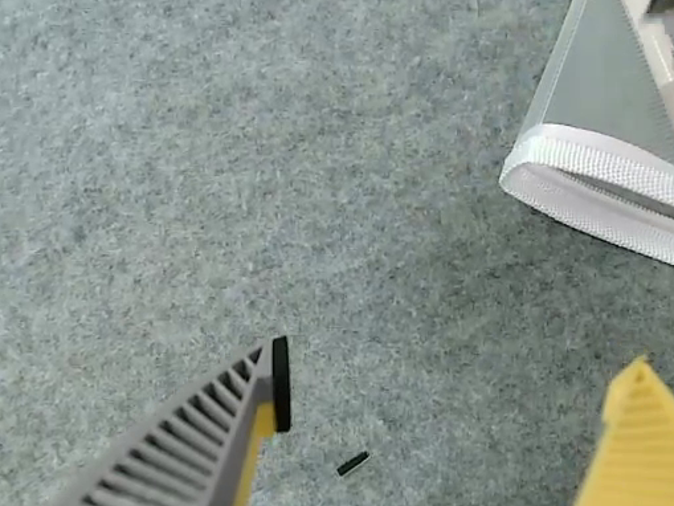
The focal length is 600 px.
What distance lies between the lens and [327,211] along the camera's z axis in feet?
0.836

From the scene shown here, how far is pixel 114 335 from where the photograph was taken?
0.252m

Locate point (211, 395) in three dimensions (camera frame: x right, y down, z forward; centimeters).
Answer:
(-2.3, 2.6, 10.7)

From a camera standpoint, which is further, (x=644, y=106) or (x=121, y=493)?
(x=644, y=106)

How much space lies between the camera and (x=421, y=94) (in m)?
0.264

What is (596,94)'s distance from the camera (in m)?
0.248

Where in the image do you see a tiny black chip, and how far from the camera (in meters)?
(352, 464), 0.226 meters

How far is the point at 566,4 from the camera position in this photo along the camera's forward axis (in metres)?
0.266

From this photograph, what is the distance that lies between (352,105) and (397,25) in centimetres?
4.3

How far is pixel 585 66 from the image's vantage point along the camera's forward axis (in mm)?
252

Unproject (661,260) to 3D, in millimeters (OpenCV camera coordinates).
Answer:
(122, 3, 233)

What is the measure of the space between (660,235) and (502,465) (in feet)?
0.345

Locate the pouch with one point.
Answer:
(617, 196)

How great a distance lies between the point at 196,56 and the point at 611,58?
181 mm

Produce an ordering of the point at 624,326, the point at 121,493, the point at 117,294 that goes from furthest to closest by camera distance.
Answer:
the point at 117,294 > the point at 624,326 > the point at 121,493

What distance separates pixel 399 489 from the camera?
22.4 centimetres

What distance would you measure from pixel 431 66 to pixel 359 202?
0.226ft

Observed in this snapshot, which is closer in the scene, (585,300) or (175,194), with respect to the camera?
(585,300)

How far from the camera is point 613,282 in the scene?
0.769 ft
